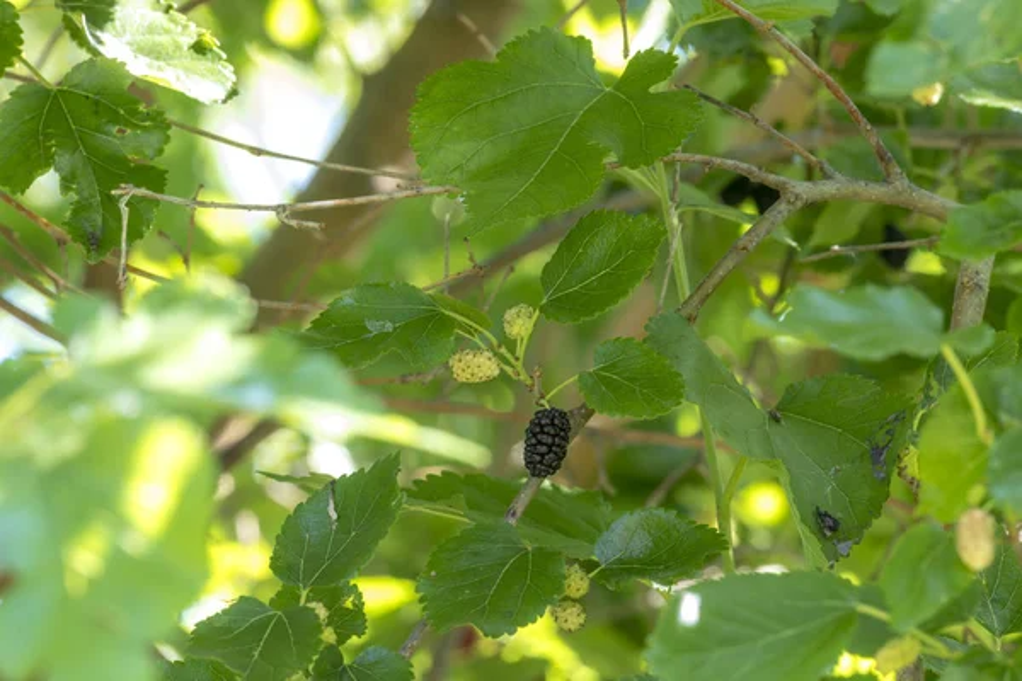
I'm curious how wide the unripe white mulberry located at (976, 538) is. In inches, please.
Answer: 0.4 inches.
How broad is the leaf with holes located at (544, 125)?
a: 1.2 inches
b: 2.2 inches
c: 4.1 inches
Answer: b: 2.2 inches
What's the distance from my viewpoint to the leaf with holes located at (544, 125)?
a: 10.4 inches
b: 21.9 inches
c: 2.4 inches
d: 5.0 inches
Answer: b: 21.9 inches
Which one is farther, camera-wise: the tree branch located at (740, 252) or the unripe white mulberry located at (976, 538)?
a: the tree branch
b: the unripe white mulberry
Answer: a: the tree branch
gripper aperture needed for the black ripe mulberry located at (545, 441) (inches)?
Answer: 0.5 inches.
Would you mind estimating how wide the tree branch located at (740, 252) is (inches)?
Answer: 0.2 inches.
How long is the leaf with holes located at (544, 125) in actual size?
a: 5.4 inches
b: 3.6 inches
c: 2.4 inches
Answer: b: 3.6 inches
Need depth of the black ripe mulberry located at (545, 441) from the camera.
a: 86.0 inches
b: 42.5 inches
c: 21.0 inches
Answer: c: 21.0 inches
